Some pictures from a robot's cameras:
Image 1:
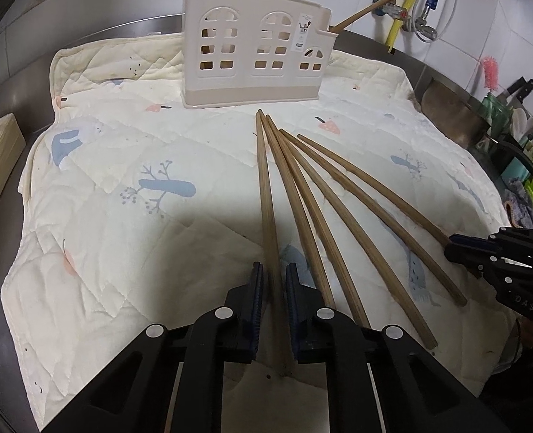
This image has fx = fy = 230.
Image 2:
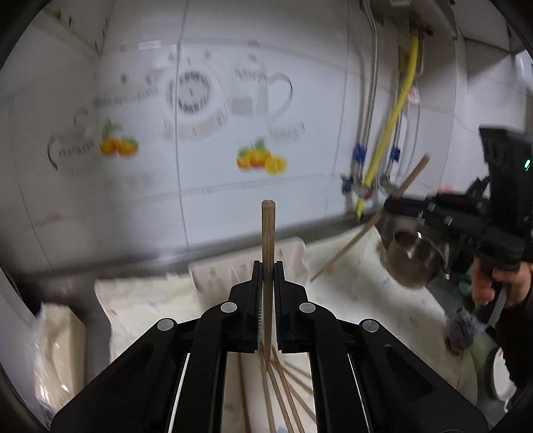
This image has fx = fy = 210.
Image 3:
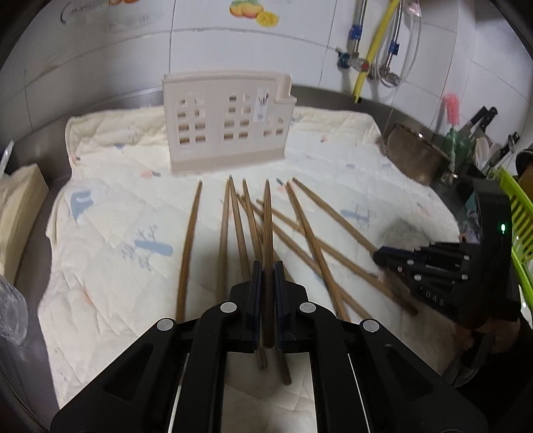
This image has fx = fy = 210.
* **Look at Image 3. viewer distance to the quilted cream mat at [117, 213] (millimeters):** 206
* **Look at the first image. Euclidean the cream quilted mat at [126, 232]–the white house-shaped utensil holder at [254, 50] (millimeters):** 217
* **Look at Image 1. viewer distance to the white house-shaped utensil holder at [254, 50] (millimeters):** 196
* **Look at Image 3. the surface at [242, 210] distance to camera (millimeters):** 244
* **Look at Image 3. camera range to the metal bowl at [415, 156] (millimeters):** 352
